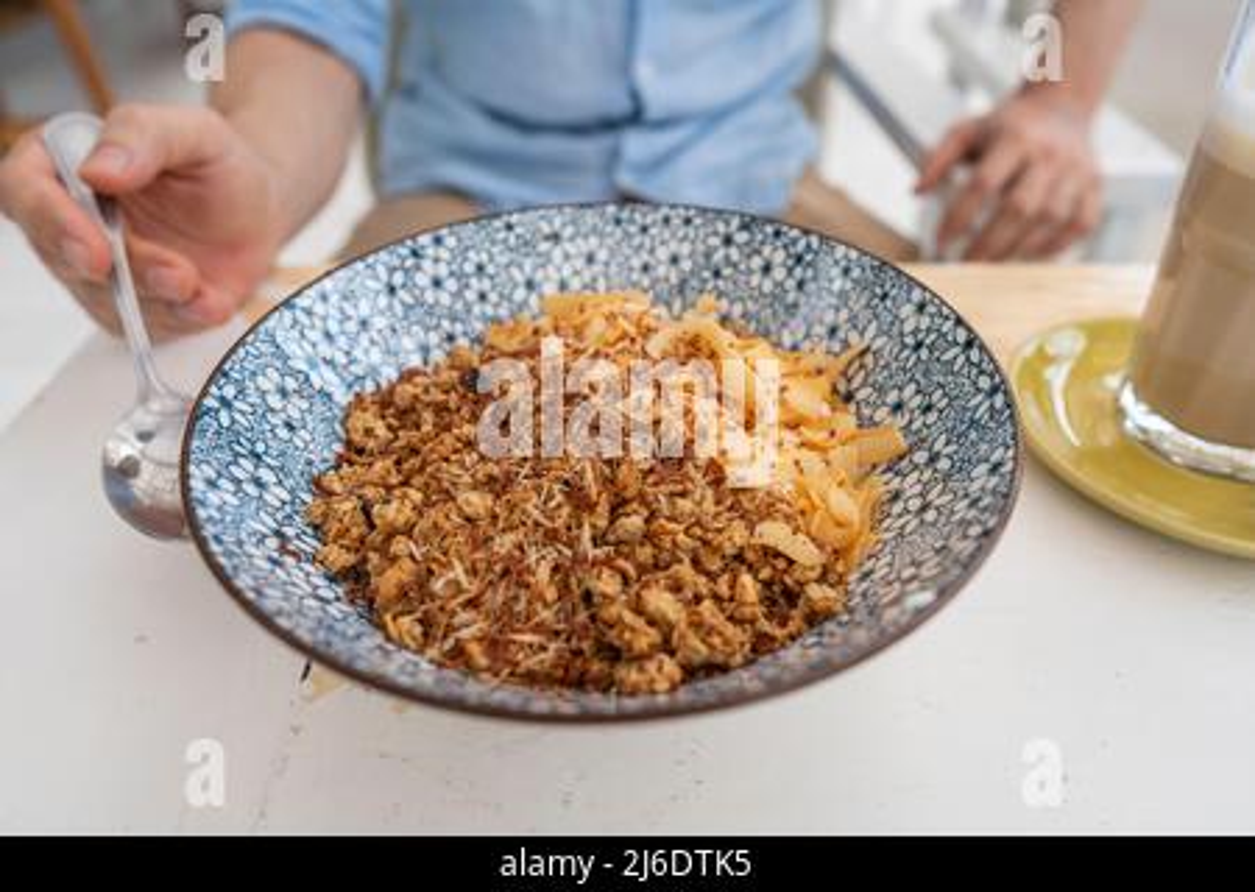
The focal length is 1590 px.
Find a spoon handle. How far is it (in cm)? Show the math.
Pixel: (104, 210)
Opposite edges: (65, 115), (157, 394)
Span in pixels = √((157 − 65)² + (394 − 115)²) = 294 px
Actual span ≈ 9.2 cm
Distance = focal length × actual span / span in pixels = 1590 × 9.2 / 294 = 49.8 cm
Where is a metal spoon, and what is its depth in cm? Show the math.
Pixel: (154, 402)
Opposite edges: (76, 112), (165, 536)
Span in pixels = √((165 − 76)² + (536 − 112)²) = 433 px
Actual span ≈ 12.7 cm
Distance = focal length × actual span / span in pixels = 1590 × 12.7 / 433 = 46.6 cm
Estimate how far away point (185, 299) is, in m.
0.528
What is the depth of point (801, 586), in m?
0.396
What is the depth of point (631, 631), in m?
0.375
